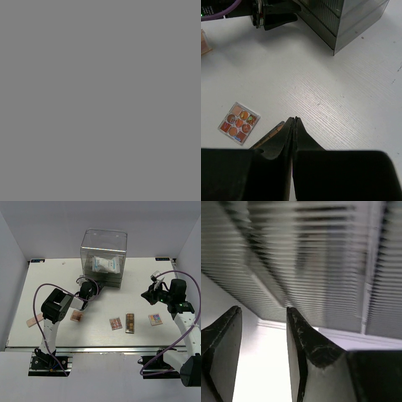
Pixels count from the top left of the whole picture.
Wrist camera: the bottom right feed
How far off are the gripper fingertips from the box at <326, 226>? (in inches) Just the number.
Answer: 3.0
